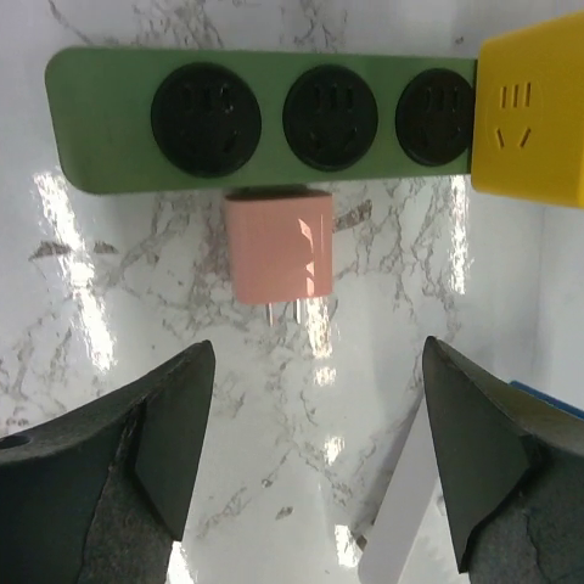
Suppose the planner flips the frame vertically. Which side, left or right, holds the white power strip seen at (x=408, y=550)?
Right.
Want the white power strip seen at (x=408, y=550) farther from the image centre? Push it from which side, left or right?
Left.
